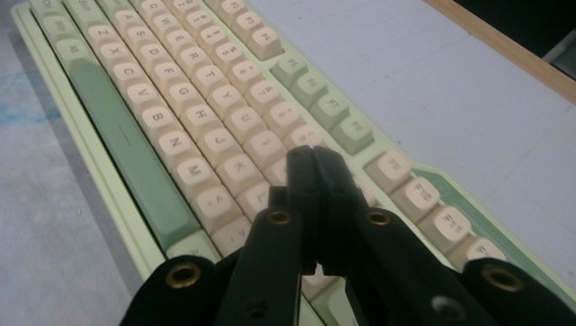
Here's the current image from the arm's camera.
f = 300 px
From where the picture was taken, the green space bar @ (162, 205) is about 12.7 cm away.
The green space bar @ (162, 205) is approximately 1.7 cm in width.
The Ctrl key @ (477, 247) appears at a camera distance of 13.0 cm.
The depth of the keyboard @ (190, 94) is 16.2 cm.
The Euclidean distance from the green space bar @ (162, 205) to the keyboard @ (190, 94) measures 6.6 cm.
